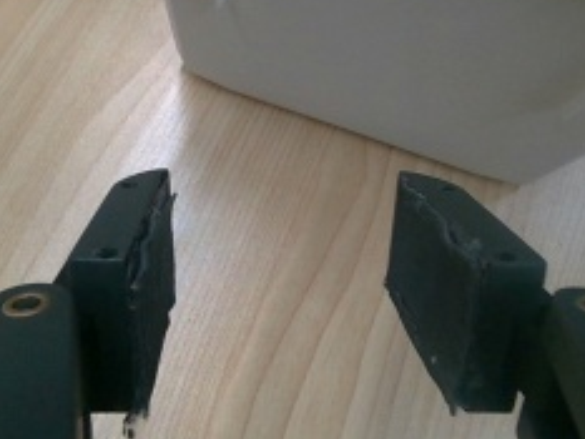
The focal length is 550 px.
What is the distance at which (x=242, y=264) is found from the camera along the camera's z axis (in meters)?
0.210

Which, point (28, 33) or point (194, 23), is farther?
point (28, 33)

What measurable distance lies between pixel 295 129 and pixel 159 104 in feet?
0.190

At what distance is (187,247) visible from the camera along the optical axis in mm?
210

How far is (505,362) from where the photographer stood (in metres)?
0.083

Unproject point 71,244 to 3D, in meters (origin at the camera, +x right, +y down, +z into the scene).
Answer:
(-0.086, 0.010, 0.205)

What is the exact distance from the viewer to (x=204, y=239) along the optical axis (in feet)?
0.694

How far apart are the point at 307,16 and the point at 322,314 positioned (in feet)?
0.351

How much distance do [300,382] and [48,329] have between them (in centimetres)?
14.4

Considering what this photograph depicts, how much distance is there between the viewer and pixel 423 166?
0.753ft

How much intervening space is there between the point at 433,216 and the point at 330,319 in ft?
0.391

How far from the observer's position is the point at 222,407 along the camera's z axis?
19.5 centimetres

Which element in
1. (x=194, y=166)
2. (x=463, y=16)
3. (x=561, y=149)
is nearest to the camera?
(x=463, y=16)

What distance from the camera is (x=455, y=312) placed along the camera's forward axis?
8.7 centimetres

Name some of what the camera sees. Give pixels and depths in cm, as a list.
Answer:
- box wall [470, 36]: 14.8 cm

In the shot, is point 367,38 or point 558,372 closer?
point 558,372

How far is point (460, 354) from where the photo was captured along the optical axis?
8.5 centimetres

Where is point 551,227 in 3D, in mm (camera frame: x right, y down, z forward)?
(103, 3, 226)
